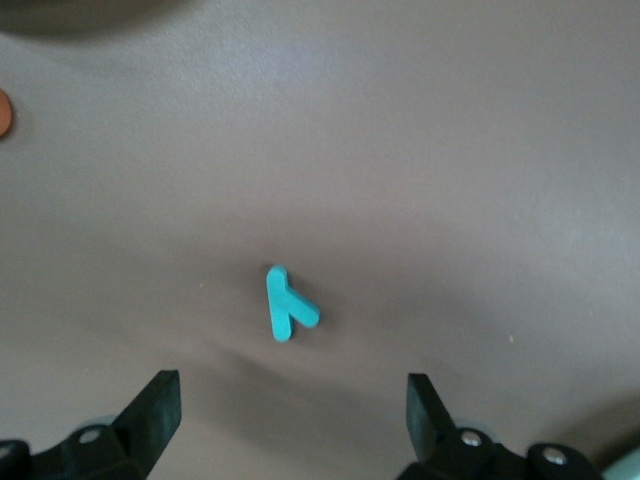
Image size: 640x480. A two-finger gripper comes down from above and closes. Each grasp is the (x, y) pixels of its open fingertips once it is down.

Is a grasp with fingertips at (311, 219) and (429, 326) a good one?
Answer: No

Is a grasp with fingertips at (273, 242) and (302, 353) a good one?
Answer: Yes

